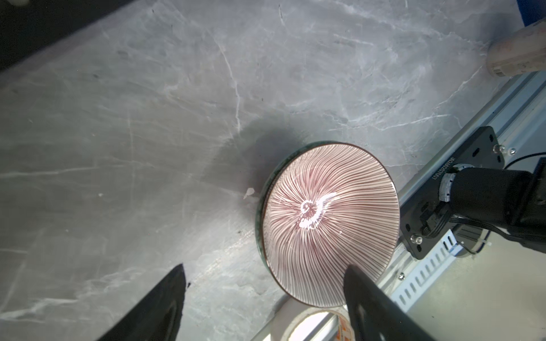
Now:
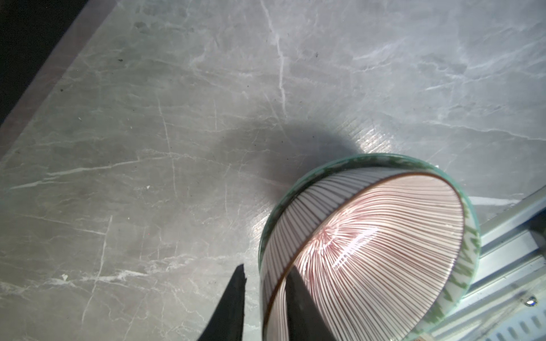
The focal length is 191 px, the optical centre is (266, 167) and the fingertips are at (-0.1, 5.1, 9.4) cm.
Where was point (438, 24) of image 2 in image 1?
[331, 93]
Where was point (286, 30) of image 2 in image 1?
[242, 80]
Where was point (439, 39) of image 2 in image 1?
[332, 102]
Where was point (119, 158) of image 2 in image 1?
[72, 164]
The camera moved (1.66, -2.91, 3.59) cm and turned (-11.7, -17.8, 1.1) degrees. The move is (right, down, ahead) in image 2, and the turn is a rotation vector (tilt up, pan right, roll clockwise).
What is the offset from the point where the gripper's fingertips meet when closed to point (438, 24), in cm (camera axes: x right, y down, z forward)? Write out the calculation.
Match in image 1: (331, 93)
Lens distortion: small
Corrected for the turn = (331, 93) rotated by (11.7, 17.8, -1.1) degrees = (420, 20)
Parallax in x = 420 - 438 = -18 px
Pixels from centre = 420 - 266 = 154 px
Depth = (focal length * move right - pixels from centre * move ahead) / parallax = (191 * 1.66 - 154 * 3.59) / (-18) = (317.06 - 552.86) / (-18) = -235.8 / (-18) = 13.1 cm
Right of the camera: about 11.9 cm
Down from the camera: about -9.1 cm
From the fingertips = (right, down, depth) - fingertips = (11.9, -9.1, 13.1) - (-0.1, 5.1, 9.4) = (12.0, -14.2, 3.7) cm
Between the fingers? no
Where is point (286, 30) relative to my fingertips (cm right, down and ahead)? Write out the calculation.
Match in image 1: (242, 80)
Lens distortion: small
Corrected for the turn = (242, 80) rotated by (11.7, 17.8, -1.1) degrees = (301, 26)
Parallax in x = 301 - 286 = 15 px
Pixels from centre = 301 - 266 = 35 px
Depth = (focal length * move right - pixels from centre * move ahead) / parallax = (191 * 1.66 - 35 * 3.59) / 15 = (317.06 - 125.65) / 15 = 191.41 / 15 = 12.8 cm
Right of the camera: about 1.4 cm
Down from the camera: about -8.6 cm
From the fingertips = (right, down, depth) - fingertips = (1.4, -8.6, 12.8) - (-0.1, 5.1, 9.4) = (1.5, -13.7, 3.4) cm
Between the fingers? no
